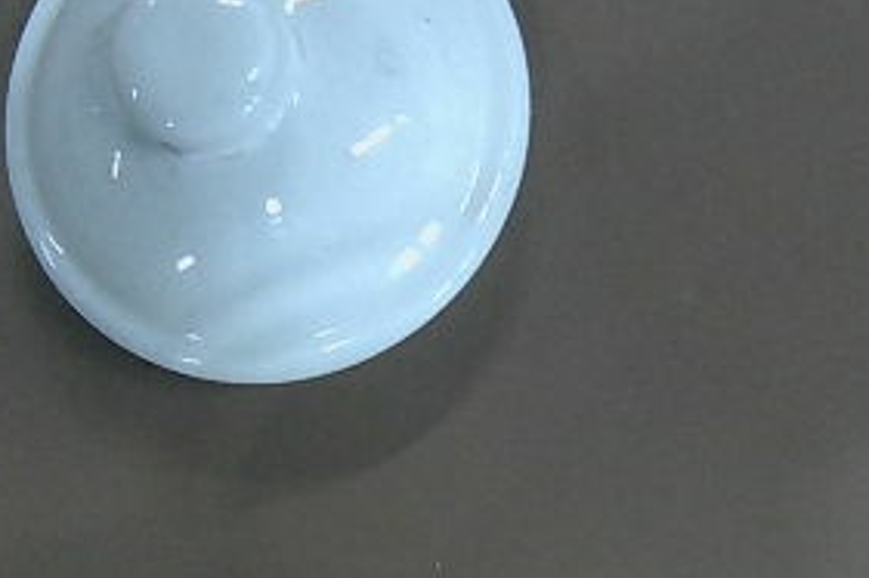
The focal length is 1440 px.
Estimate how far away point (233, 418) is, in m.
0.293
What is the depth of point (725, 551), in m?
0.279
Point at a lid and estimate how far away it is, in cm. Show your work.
Pixel: (267, 106)
Edges: (7, 119), (527, 119)
Size in the image = 527 - 7 = 520 px
Physical size ≈ 10.5 cm
Depth = focal length · physical size / size in the image = 1440 · 10.5 / 520 = 29.1 cm
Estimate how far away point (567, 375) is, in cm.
28.5
